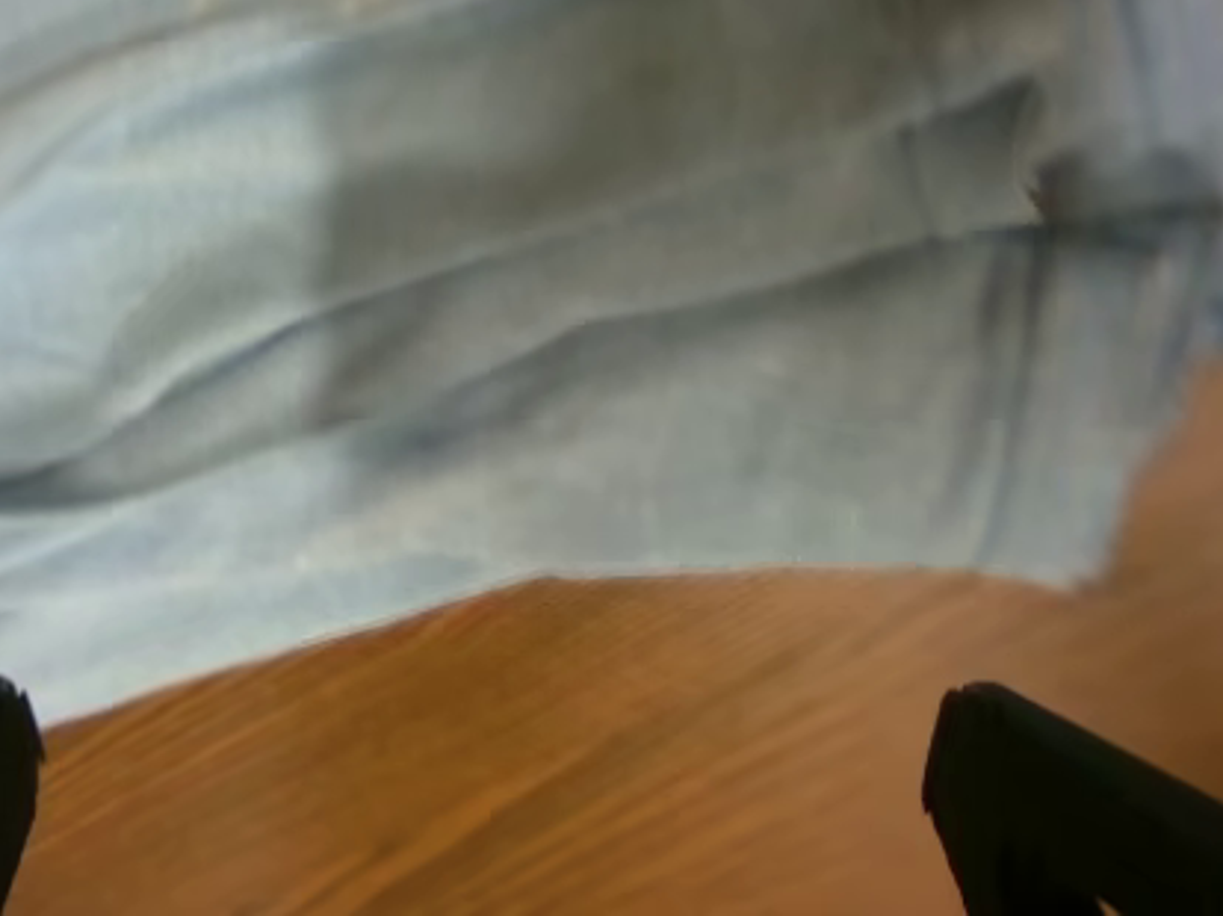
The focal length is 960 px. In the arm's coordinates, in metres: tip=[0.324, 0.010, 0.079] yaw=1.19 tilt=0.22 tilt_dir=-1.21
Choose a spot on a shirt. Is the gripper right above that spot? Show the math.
Shirt: at (429, 296)
Spot straight below the gripper: (567, 310)
Offset right in the image ≈ -0.025 m
Offset up in the image ≈ 0.000 m
Image right, in the arm's axes = (cos(yaw), sin(yaw)) = (cos(1.19), sin(1.19)) = (0.372, 0.928)
Image up, in the arm's axes = (-sin(yaw), cos(yaw)) = (-0.928, 0.372)
Move = offset right × image right + offset up × image up = -0.025 × (0.372, 0.928) + 0.000 × (-0.928, 0.372) = (-0.009, -0.023) m
New position = tip + move = (0.324, 0.010) + (-0.009, -0.023) = (0.315, -0.013) m
Length of the move = √((-0.009)² + (-0.023)²) = 0.025 m
Lined up (within 0.02 m)? 0.025 ≥ 0.02, so no
